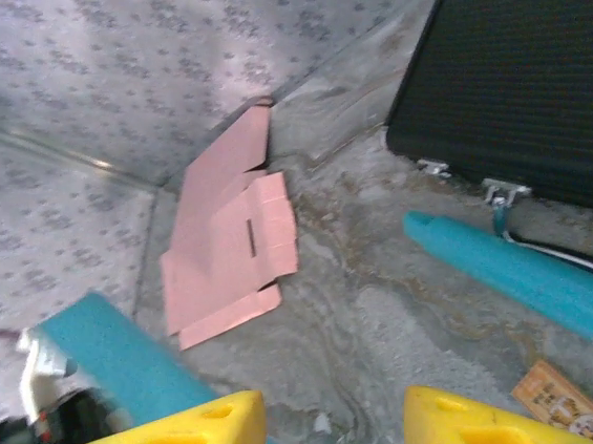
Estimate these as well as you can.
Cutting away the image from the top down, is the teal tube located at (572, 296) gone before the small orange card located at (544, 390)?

Yes

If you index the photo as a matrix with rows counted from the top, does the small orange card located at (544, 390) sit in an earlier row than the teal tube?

No

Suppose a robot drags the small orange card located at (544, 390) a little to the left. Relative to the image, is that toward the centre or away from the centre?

Toward the centre

